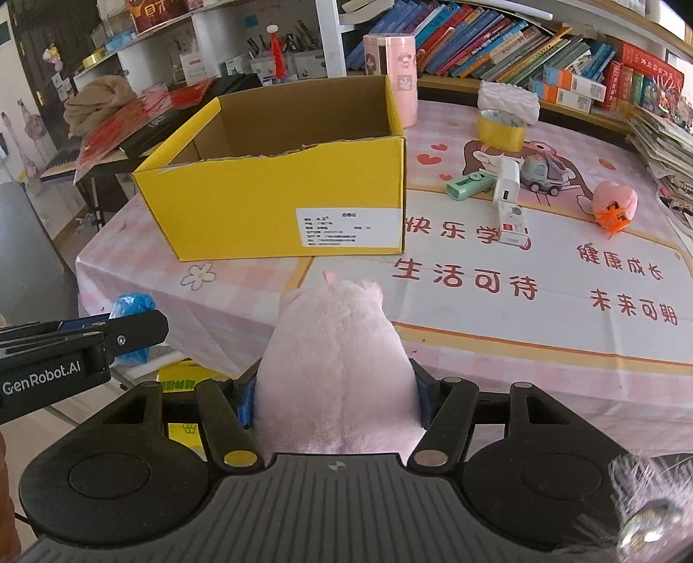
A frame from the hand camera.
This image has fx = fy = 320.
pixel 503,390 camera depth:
20 cm
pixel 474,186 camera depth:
33 cm
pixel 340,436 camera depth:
9 cm
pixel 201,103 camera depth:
63 cm
